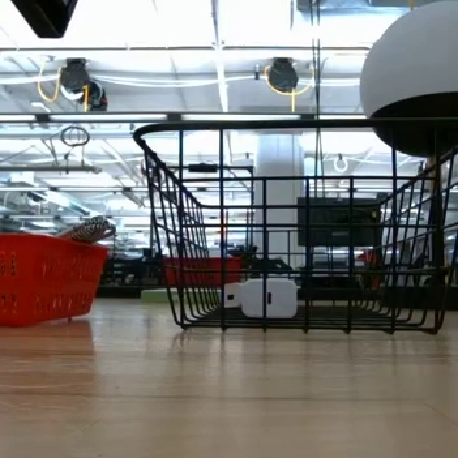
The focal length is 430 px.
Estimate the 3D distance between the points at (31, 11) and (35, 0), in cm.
1.0
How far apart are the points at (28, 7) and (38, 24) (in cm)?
1.2
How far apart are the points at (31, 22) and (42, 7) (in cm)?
1.8
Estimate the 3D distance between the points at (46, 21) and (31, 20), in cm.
0.9
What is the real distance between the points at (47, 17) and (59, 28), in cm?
0.9
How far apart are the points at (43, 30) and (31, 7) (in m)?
0.018
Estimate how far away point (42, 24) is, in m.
0.252
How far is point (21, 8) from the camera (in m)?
0.242
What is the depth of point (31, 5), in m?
0.239
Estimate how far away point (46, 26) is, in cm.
25.3
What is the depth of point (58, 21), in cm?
25.2
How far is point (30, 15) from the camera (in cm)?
24.6
